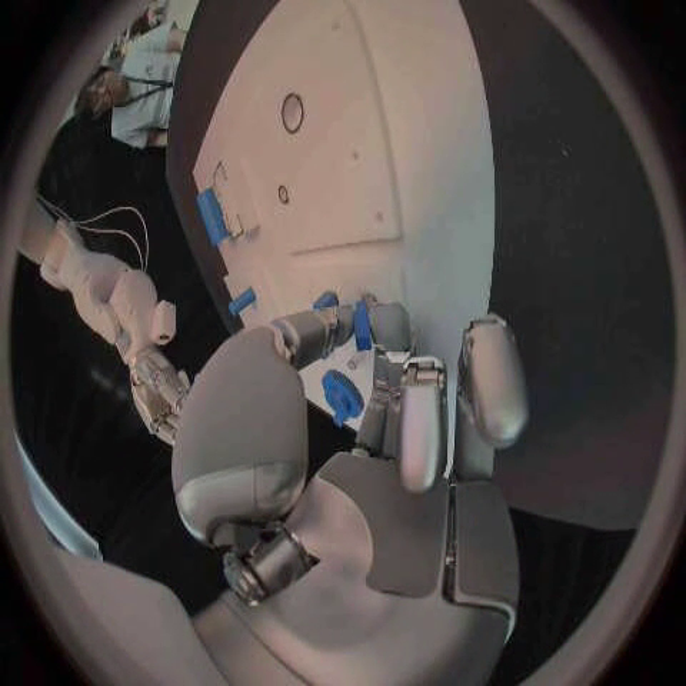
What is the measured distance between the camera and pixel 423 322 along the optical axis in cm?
12.0

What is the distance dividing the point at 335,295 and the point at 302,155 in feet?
0.283

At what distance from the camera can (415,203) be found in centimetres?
8.8

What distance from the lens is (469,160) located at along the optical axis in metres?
0.062

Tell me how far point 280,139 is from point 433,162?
0.106 m

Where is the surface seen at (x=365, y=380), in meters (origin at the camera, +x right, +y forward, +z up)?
(0.020, 0.193, -0.030)

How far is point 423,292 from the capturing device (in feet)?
0.362

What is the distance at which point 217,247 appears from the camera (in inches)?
11.12

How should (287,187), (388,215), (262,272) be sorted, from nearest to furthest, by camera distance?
1. (388,215)
2. (287,187)
3. (262,272)

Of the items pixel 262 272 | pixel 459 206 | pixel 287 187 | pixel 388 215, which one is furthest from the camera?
pixel 262 272

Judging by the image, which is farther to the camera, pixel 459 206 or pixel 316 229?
pixel 316 229

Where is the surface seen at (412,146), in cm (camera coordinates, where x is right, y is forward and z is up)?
(3.3, 7.4, 7.9)

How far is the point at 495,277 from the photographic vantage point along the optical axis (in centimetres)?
8.1

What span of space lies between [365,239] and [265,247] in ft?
0.408

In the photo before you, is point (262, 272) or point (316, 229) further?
point (262, 272)

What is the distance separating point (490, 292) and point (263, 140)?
0.181 meters

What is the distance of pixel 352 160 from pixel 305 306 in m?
0.119

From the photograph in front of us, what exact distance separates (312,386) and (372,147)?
246 millimetres

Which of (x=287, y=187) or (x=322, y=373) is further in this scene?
(x=322, y=373)

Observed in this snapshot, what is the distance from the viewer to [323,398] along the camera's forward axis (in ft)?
0.899

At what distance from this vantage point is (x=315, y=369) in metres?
0.246

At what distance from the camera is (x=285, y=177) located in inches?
4.75

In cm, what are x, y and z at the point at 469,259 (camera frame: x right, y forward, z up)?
(6.5, 8.5, 3.5)
